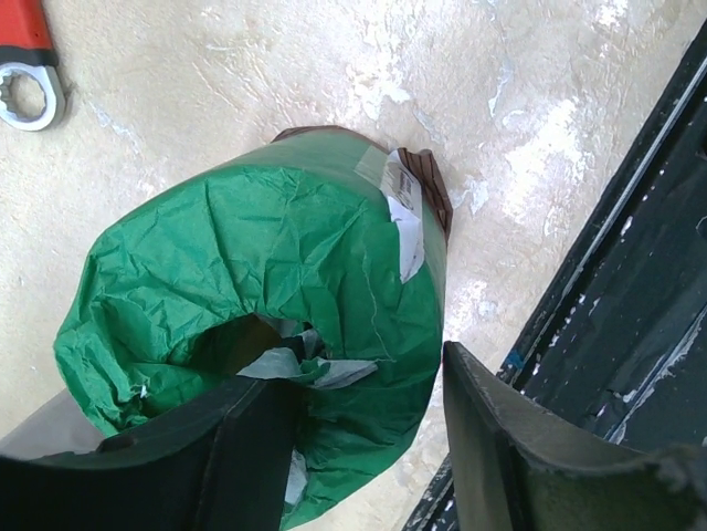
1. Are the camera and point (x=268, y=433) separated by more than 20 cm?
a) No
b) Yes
a
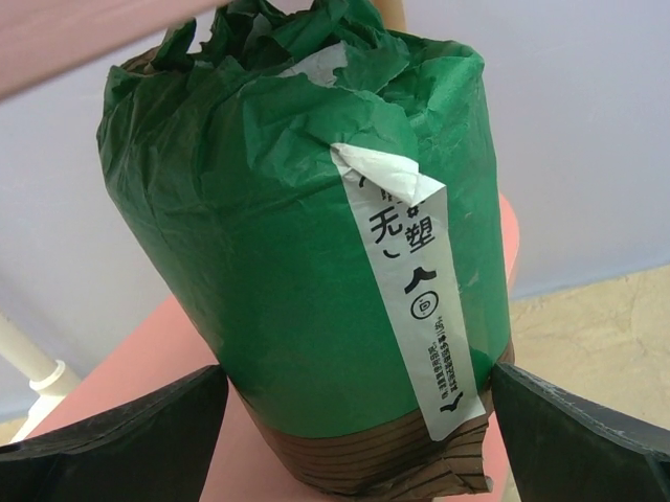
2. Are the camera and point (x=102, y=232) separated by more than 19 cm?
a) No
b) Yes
b
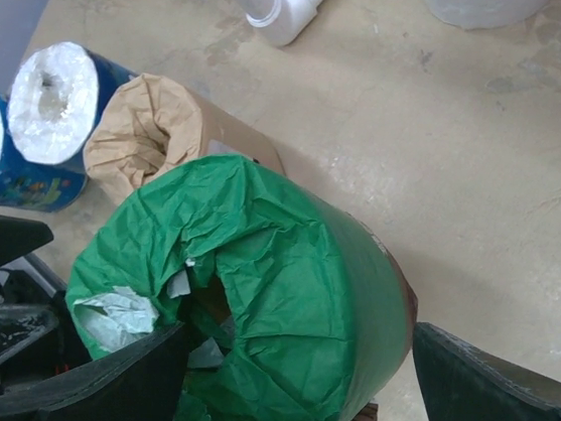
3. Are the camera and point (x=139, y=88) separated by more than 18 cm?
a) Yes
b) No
a
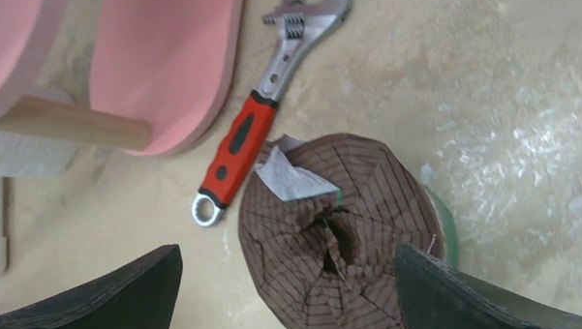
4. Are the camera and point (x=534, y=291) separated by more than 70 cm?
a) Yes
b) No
b
